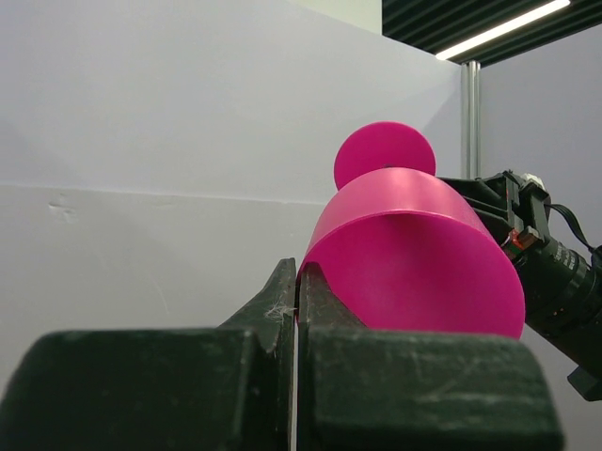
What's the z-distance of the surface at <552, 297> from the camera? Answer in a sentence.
The surface at <552, 297> appears at a camera distance of 22.8 cm.
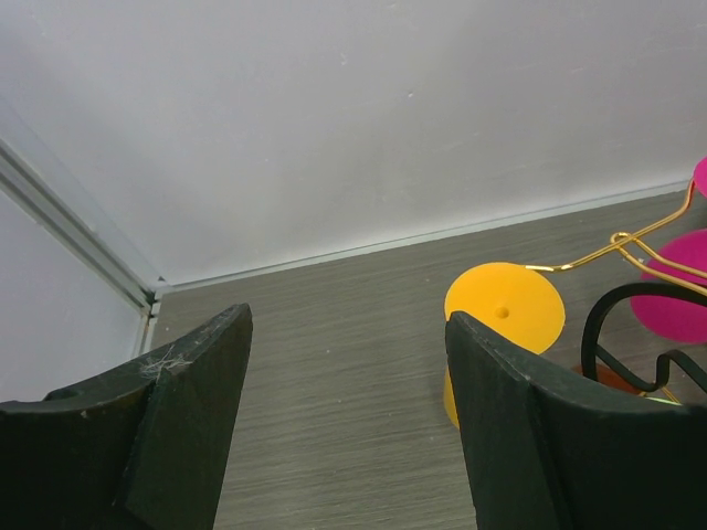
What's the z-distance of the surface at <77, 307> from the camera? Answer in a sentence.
The surface at <77, 307> appears at a camera distance of 59.9 cm.
